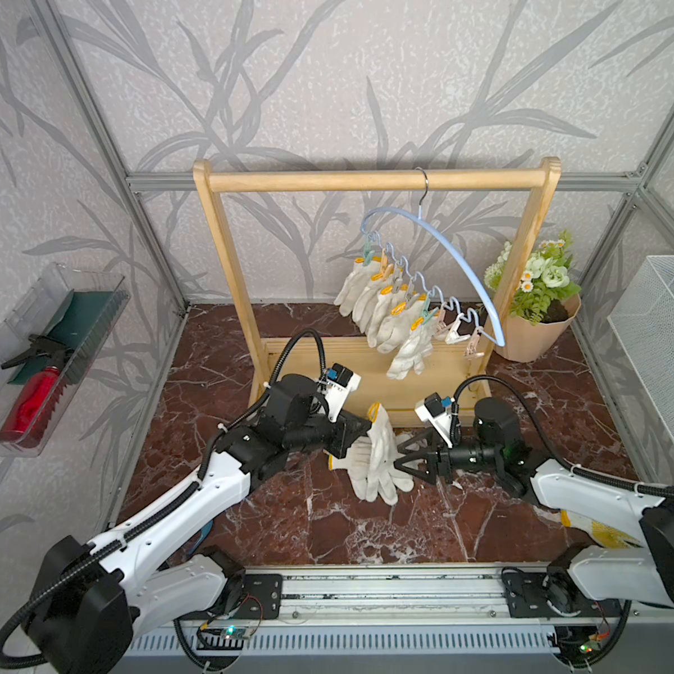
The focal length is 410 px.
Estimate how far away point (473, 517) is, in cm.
84.7
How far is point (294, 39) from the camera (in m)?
0.768
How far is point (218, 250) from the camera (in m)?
0.694
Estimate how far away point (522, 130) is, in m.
0.897
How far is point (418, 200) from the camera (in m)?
1.035
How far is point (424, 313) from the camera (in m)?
0.763
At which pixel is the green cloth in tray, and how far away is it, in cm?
(74, 327), 73.8 cm
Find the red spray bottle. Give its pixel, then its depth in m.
(27, 420), 0.571 m
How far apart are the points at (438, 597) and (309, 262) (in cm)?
85.3
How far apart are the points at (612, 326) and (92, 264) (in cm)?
113.2
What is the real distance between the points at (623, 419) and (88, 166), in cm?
135.8
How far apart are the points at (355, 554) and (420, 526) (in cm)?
14.1
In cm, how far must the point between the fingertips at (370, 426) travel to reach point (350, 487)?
19.6
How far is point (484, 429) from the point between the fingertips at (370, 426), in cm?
20.2
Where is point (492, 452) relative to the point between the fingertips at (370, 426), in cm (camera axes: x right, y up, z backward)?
19.9, -2.6, 8.1
